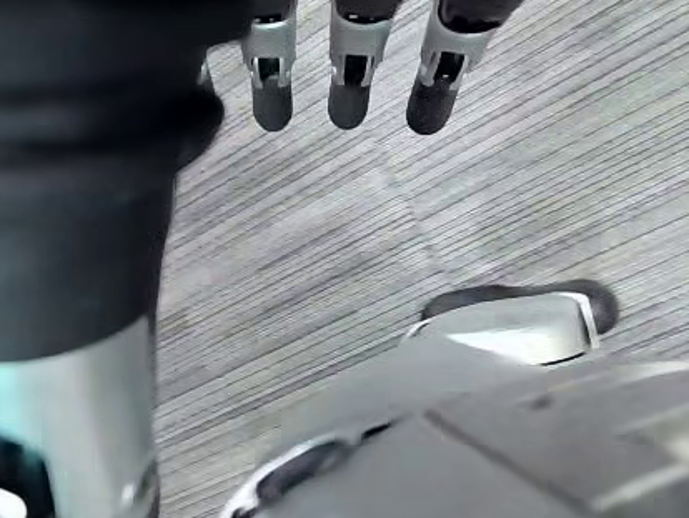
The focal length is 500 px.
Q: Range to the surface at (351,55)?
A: about 6.1 inches
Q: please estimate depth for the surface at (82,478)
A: about 2.7 inches
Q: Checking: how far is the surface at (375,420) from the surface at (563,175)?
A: about 19.5 inches
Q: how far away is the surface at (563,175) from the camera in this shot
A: about 22.1 inches
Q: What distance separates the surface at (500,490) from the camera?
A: about 4.0 inches
